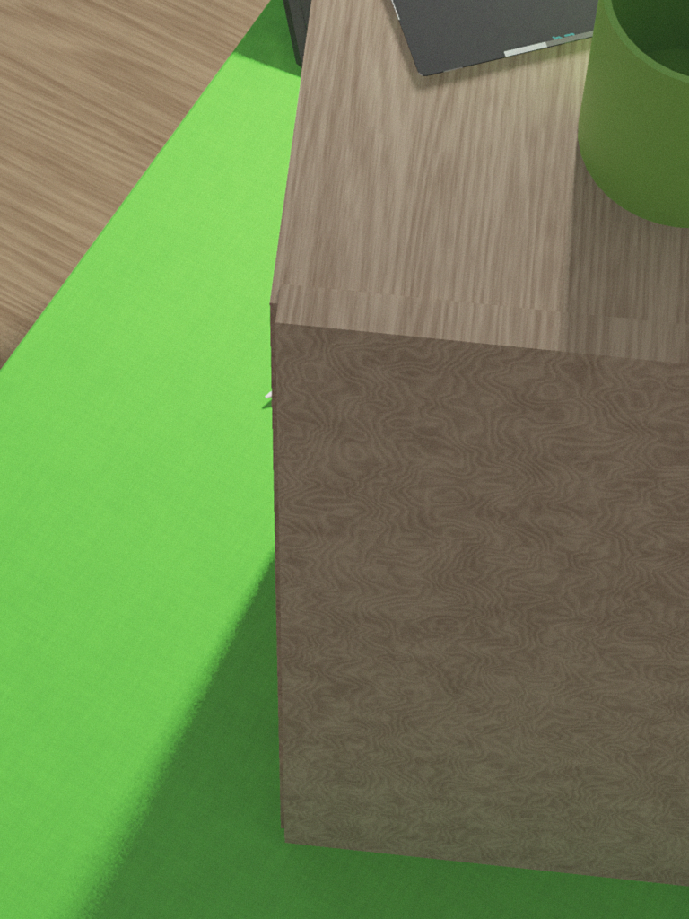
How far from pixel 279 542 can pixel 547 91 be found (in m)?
0.258

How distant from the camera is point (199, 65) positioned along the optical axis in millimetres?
2667

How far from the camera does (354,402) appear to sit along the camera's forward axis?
1090 millimetres

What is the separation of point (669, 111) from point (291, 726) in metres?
0.536

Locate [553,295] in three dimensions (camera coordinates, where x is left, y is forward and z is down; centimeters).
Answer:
(-8.3, 104.6, -6.5)

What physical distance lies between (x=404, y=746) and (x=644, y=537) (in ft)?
1.006

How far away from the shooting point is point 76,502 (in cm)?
170.5

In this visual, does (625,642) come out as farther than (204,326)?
No

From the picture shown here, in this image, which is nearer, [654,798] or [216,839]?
[654,798]

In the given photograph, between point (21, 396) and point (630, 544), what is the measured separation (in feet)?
2.166

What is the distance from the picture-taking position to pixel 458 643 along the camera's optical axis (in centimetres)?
130.1

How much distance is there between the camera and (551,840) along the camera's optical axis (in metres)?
1.546

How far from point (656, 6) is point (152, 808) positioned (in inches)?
28.25

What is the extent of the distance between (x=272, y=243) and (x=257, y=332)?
7.1 centimetres

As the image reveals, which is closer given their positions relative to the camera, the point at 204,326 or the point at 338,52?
the point at 338,52

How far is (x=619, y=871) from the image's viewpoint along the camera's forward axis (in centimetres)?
158.3

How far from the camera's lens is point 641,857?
5.105ft

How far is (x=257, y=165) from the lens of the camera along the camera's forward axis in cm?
182.5

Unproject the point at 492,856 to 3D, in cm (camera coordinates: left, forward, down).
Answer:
(-9.0, 158.4, 23.9)

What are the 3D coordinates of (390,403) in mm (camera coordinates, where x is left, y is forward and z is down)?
(-19, 1087, -23)

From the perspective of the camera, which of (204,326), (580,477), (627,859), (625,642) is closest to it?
(580,477)

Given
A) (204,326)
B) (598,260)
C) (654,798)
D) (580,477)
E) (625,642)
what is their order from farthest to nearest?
(204,326) > (654,798) > (625,642) > (580,477) > (598,260)

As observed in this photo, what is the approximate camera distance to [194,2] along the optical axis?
2703mm
